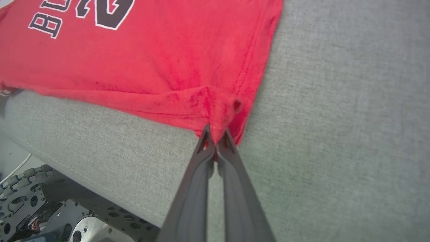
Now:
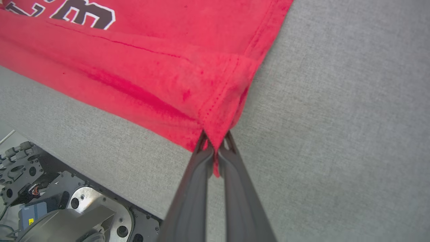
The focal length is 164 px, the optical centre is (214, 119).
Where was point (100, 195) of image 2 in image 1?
[105, 226]
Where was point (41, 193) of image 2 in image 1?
[41, 228]
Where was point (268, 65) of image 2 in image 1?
[293, 17]
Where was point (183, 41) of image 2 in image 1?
[195, 8]
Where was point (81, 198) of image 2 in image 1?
[84, 230]
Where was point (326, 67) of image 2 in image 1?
[359, 12]
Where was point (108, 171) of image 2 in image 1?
[111, 169]
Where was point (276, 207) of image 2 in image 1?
[341, 189]
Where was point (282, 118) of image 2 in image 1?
[323, 70]
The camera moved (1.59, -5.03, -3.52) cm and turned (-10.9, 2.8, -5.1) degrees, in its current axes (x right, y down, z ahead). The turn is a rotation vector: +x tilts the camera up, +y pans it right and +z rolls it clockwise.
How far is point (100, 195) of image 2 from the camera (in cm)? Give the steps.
Match in image 1: (105, 226)
Lens distortion: too large to triangulate
Depth ≈ 39.6 cm
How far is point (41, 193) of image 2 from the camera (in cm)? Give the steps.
Match in image 1: (41, 228)
Lens distortion: too large to triangulate
Depth ≈ 41.5 cm
